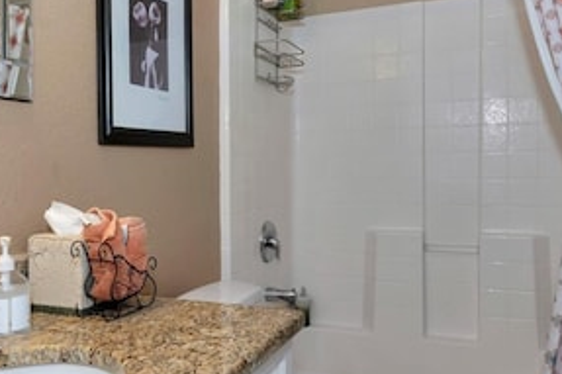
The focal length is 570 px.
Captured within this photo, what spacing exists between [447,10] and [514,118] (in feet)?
1.70

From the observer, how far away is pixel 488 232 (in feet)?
7.89

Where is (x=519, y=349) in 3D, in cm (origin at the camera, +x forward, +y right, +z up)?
(234, 92, -64)

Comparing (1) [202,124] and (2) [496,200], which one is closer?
(1) [202,124]

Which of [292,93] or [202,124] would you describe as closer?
[202,124]

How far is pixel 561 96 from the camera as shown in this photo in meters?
1.76

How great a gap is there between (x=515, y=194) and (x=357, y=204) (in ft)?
2.07

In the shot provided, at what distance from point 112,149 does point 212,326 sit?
1.95 feet

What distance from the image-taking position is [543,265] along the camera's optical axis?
2.34m

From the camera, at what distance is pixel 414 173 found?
8.18 ft

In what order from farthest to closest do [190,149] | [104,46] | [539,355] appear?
1. [539,355]
2. [190,149]
3. [104,46]

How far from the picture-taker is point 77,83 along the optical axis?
1.24 m

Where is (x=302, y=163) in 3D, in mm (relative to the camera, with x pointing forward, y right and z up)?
(2666, 89, 110)

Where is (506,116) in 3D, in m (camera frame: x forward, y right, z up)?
(2.38, 0.89, 0.28)

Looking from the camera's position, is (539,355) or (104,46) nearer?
(104,46)

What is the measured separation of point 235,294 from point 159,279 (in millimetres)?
219

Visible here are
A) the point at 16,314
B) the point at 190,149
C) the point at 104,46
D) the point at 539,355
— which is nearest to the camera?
the point at 16,314

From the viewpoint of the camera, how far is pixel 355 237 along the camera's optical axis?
258cm

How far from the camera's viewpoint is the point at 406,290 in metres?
2.49

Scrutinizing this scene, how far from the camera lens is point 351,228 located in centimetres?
259

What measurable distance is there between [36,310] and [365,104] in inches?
72.4

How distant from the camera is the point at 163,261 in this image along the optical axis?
158 cm

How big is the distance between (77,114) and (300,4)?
1.44 meters
